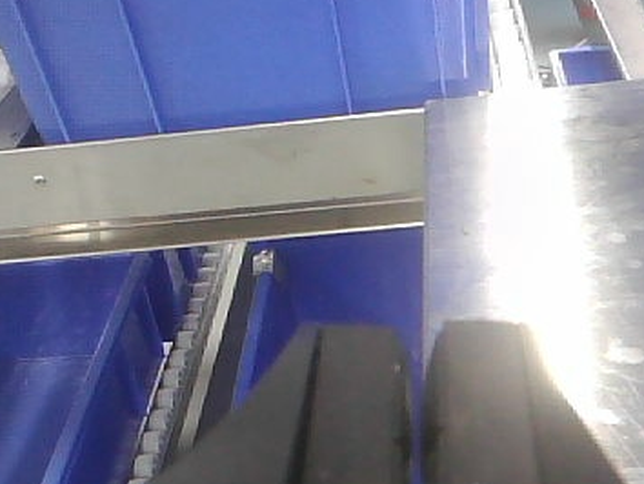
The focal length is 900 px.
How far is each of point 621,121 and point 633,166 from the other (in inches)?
2.41

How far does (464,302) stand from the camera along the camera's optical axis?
39.0cm

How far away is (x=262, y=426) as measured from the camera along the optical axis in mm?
96

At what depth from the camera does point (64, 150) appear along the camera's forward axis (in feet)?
2.12

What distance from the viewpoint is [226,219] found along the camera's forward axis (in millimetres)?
676

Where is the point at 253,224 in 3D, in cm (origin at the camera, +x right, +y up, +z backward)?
(-5.0, 1.3, -67.3)

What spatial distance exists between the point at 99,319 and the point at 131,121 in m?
0.69

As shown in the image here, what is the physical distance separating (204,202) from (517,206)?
0.931 ft

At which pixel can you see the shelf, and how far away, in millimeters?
[115, 195], 668 millimeters

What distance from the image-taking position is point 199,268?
1.30m

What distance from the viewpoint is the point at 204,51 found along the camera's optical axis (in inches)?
23.76

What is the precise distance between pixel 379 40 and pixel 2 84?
1.247 ft

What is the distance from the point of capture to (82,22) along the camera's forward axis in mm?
595

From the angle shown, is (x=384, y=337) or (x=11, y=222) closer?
(x=384, y=337)

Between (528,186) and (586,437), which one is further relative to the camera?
(528,186)

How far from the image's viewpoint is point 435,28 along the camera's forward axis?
0.58 m

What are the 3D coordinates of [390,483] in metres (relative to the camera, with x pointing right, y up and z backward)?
(0.007, -0.024, -0.091)

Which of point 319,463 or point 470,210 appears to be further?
point 470,210
